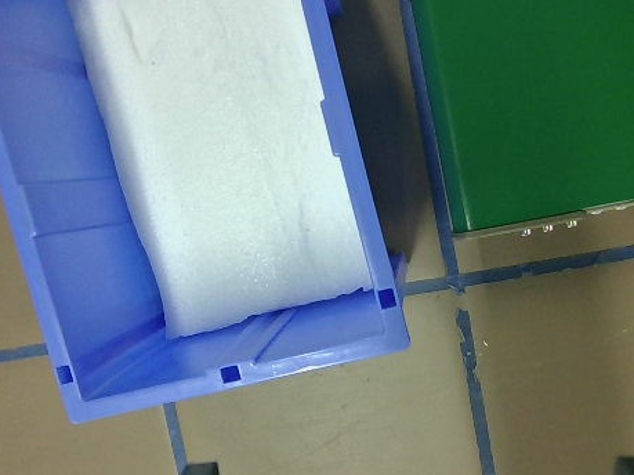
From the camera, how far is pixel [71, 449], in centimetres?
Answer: 53.5 centimetres
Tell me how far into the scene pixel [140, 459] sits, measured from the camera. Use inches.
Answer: 20.7 inches
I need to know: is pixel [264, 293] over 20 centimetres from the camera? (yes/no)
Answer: Yes
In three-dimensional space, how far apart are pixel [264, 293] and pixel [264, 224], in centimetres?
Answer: 4.9 centimetres
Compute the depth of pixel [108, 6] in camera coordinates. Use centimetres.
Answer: 45.6 centimetres
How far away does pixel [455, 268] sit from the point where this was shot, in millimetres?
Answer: 469 millimetres
